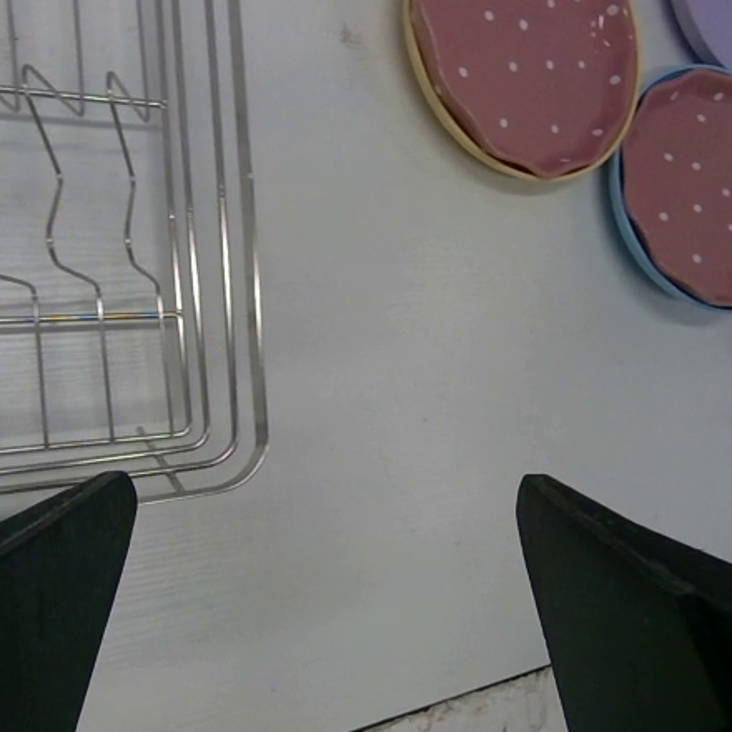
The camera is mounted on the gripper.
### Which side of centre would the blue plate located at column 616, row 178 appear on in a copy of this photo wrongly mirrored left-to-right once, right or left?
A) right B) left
B

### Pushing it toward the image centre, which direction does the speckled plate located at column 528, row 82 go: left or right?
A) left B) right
A

